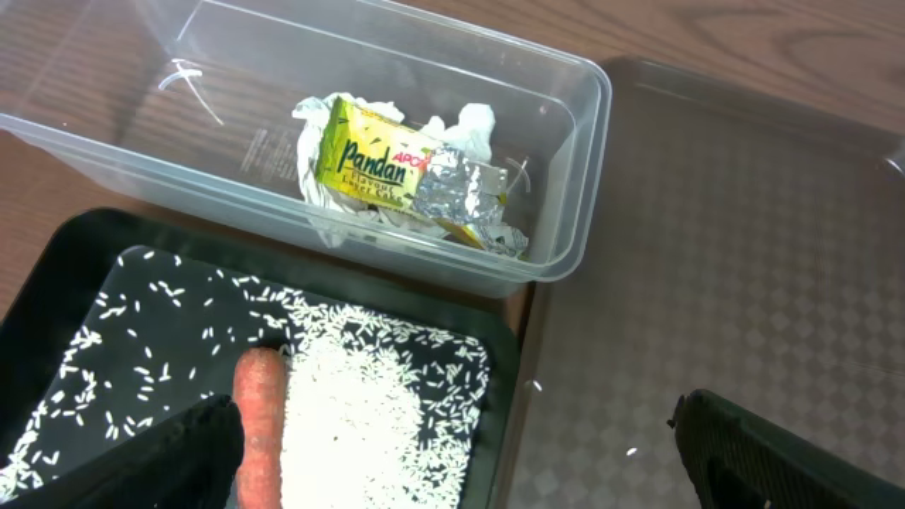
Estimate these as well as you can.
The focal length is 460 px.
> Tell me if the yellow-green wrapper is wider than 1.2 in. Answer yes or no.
yes
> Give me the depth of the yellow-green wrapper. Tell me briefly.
11.0 in, roughly.
